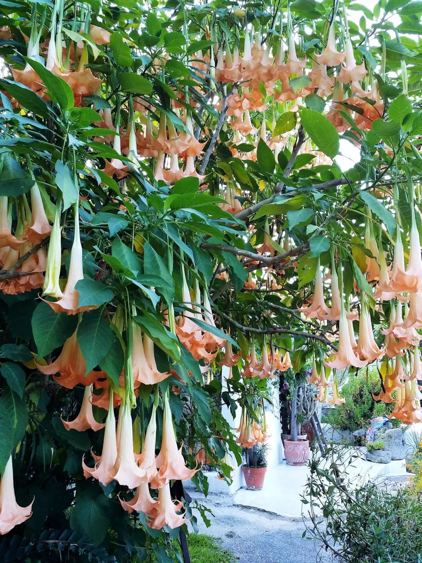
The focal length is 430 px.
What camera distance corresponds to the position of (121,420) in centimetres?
67

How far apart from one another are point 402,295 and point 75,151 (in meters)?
1.00

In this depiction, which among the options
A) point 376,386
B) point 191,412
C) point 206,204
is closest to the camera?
point 206,204

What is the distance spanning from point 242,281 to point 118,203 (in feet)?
1.38

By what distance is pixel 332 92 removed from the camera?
135 centimetres

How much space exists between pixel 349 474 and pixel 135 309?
5.10 meters

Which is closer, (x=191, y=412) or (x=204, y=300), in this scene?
(x=204, y=300)

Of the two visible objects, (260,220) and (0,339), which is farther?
(260,220)

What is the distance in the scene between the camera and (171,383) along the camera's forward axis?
1057 mm

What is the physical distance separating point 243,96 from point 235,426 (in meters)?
3.90

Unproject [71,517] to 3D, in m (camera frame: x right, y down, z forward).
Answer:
(-0.38, 0.65, 1.17)

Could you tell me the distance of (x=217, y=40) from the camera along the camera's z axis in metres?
1.49

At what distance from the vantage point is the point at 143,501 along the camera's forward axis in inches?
30.9

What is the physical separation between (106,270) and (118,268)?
14 cm

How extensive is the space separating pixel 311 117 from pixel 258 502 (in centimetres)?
428

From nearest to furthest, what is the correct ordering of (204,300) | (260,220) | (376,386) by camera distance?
(204,300)
(260,220)
(376,386)

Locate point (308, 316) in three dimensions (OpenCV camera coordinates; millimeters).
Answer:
(282, 102, 1238)

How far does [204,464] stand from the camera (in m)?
2.02

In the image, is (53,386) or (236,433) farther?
(236,433)

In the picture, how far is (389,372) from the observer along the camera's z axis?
1.79 metres

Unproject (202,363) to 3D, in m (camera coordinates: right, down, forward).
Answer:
(-0.04, 0.35, 1.85)

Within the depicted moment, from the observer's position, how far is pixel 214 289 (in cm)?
176

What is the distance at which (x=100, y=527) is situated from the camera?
116cm
